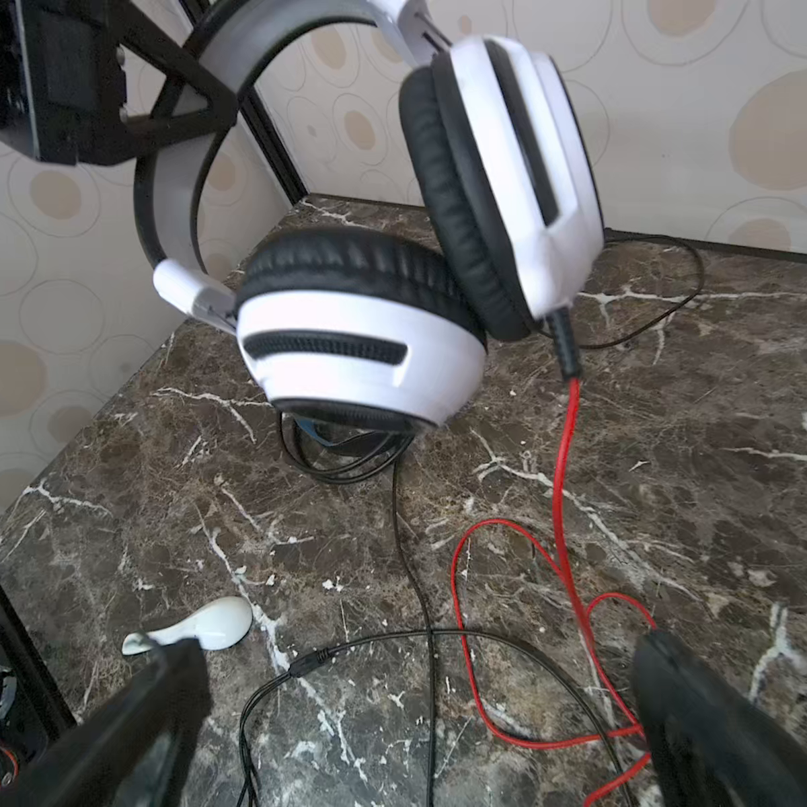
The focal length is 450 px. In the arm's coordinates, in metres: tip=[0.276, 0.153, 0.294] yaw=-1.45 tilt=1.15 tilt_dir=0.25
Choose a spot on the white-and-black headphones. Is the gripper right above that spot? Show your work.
White-and-black headphones: at (359, 350)
Where the gripper would land: (541, 738)
Offset right in the image ~ -0.016 m
Offset up in the image ~ 0.081 m
Image right, in the arm's axes = (cos(yaw), sin(yaw)) = (cos(-1.45), sin(-1.45)) = (0.121, -0.993)
Image up, in the arm's axes = (-sin(yaw), cos(yaw)) = (0.993, 0.121)
Move = offset right * image right + offset up * image up = -0.016 * (0.121, -0.993) + 0.081 * (0.993, 0.121) = (0.078, 0.026) m
Target = tip + move = (0.276, 0.153) + (0.078, 0.026) = (0.354, 0.179) m
Distance to move = sqrt(0.078**2 + 0.026**2) = 0.082 m
Lined up (within 0.02 m)? 0.082 >= 0.02, so no
